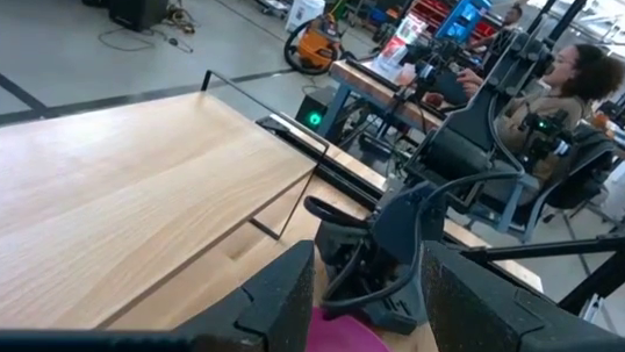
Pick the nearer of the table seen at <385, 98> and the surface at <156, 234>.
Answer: the surface at <156, 234>
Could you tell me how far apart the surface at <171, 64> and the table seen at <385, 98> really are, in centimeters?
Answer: approximately 207.3 centimeters
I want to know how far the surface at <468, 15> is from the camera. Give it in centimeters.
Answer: approximately 282.2 centimeters
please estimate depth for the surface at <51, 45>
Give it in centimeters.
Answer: approximately 257.5 centimeters
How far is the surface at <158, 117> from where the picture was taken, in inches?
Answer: approximately 17.8 inches
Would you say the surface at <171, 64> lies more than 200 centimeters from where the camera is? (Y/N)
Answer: Y
